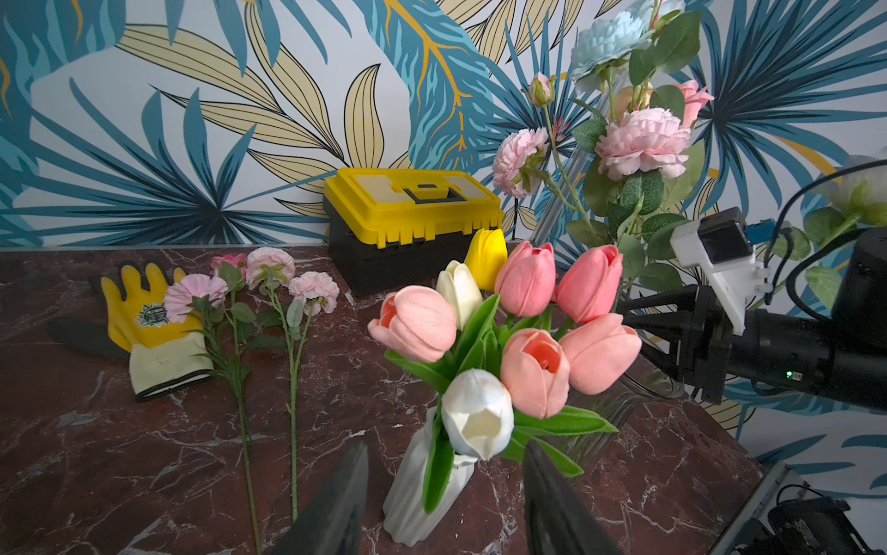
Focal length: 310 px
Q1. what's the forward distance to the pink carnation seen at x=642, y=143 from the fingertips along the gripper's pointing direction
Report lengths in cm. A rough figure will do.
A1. 23cm

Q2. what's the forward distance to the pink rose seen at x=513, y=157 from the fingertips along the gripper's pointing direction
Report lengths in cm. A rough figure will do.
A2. 30cm

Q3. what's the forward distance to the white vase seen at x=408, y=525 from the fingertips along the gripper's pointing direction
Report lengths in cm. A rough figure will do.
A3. 11cm

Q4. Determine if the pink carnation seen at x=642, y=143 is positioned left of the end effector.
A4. No

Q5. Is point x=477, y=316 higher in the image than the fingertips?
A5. Yes

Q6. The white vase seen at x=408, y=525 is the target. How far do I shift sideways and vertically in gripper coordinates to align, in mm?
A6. Left: 35mm, down: 258mm

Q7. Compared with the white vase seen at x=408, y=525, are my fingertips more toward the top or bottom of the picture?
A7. Top

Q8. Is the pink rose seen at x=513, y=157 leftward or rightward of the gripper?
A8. Right

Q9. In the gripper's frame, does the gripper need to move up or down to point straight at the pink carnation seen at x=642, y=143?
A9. Up

